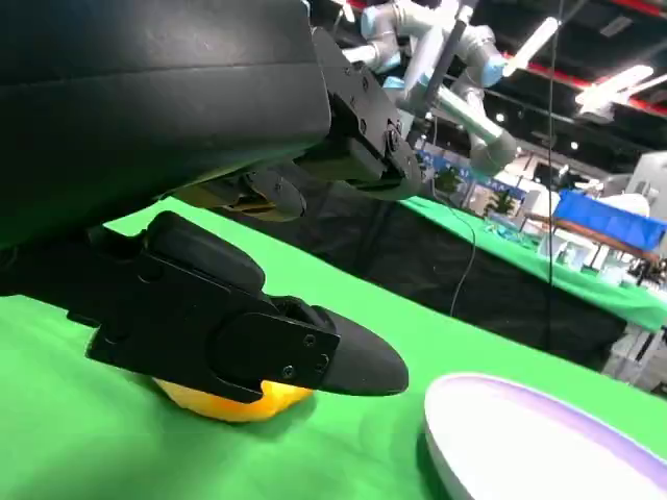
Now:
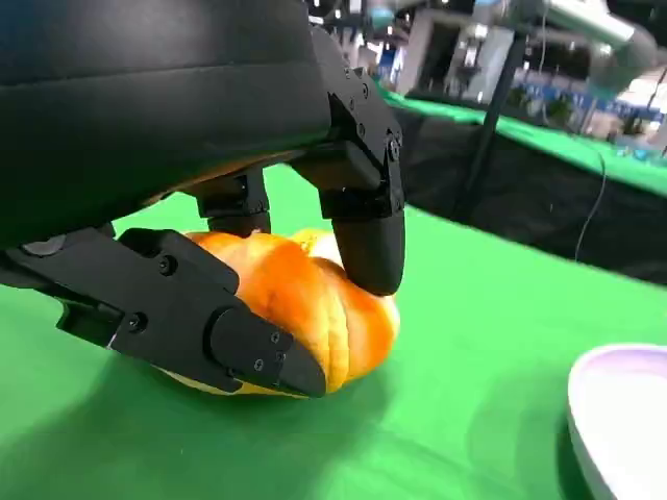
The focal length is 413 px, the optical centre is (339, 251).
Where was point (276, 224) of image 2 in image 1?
hidden
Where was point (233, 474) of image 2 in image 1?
[198, 448]
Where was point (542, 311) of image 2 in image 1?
[417, 350]
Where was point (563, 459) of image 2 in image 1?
[420, 446]
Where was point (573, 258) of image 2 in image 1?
[448, 312]
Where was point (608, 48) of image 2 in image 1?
[483, 141]
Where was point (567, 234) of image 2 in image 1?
[446, 292]
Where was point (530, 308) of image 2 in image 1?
[409, 347]
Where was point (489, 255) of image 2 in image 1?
[380, 305]
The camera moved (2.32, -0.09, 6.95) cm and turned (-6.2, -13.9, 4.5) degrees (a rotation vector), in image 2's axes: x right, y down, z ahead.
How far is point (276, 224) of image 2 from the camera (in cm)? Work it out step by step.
Same point in image 1: hidden, so can't triangulate
Depth by eye ≈ 35.8 cm
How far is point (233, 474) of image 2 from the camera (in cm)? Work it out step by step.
Same point in image 1: (198, 448)
Lens distortion: small
With the camera's turn undone = (198, 448) rotated by (6.2, 13.9, -4.5) degrees = (319, 394)
Shift in x = 319 - 233 = 86 px
Pixels from centre = 319 - 339 = -20 px
Depth = (focal length × move right - pixels from centre × move ahead) / shift = (413 × 2.32 - (-20) × 6.95) / 86 = (958.16 - (-139)) / 86 = 1097.16 / 86 = 12.8 cm
